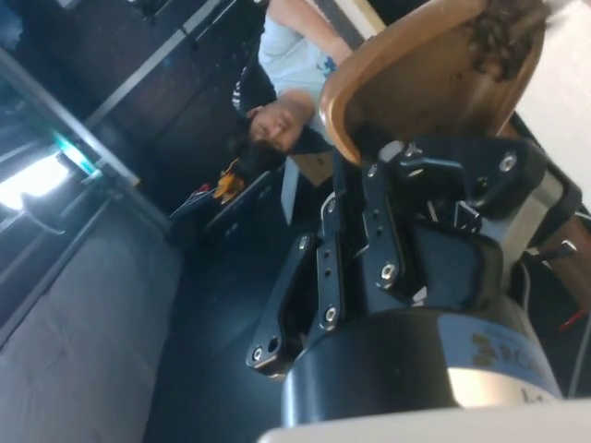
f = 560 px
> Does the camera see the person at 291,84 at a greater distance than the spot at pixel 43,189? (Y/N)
N
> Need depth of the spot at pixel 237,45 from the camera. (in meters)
4.754 meters.
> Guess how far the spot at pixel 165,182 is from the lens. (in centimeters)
Estimated at 526.3 centimeters.
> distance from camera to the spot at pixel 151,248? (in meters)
About 4.684 meters.
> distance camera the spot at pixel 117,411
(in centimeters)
It's roughly 279.6 centimeters from the lens.
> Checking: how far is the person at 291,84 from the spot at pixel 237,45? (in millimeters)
Straight line: 3070 millimeters.
